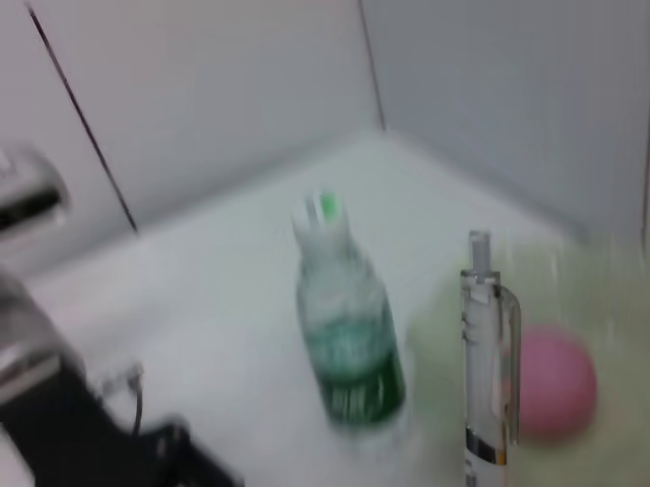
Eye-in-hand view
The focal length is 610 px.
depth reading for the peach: 378mm
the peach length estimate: 68mm
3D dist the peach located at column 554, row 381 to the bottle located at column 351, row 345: 126mm
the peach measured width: 48mm
